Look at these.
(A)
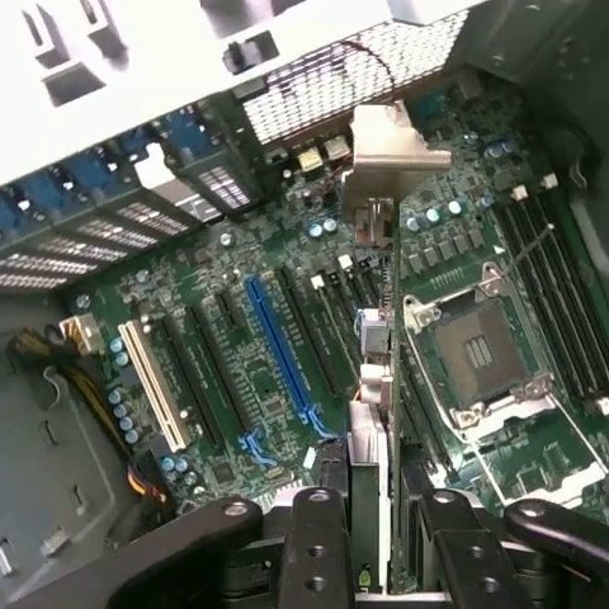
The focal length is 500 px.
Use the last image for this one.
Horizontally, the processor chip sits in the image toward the right.
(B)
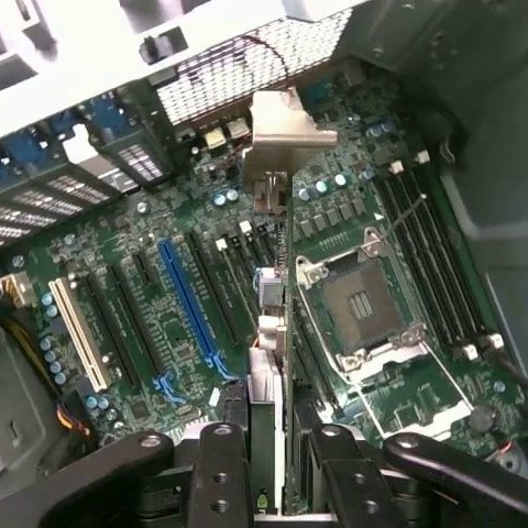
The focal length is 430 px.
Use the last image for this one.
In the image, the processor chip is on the right.
